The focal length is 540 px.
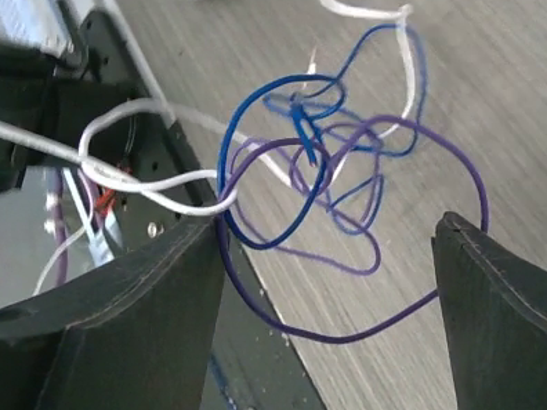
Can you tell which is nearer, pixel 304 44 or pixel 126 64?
pixel 304 44

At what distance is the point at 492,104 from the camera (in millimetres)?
233

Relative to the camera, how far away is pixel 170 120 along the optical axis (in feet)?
1.224

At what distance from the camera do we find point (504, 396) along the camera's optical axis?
8.6 centimetres

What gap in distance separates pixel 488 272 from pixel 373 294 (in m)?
0.181

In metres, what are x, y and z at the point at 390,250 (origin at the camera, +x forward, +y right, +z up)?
(0.267, 0.058, -0.022)

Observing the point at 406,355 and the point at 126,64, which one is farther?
the point at 126,64

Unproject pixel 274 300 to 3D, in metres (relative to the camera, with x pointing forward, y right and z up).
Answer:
(0.315, 0.001, -0.053)

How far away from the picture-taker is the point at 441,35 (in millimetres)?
248

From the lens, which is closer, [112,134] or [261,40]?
[261,40]

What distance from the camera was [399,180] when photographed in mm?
263

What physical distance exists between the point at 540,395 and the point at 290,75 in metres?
0.258

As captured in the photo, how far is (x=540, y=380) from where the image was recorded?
71 millimetres

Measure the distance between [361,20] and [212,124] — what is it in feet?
0.394

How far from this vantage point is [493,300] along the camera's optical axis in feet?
0.300

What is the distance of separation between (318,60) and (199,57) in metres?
0.097

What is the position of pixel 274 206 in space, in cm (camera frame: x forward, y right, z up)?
(31.5, 0.1, 0.0)

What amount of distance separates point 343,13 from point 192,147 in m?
0.135

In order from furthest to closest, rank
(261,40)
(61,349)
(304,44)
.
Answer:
(261,40), (304,44), (61,349)

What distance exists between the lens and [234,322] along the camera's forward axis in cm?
33.4

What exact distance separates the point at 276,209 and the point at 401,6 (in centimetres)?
13.1

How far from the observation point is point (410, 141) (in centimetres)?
25.9

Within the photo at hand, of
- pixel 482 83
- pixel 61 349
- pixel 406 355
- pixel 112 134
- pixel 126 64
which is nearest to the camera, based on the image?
pixel 61 349
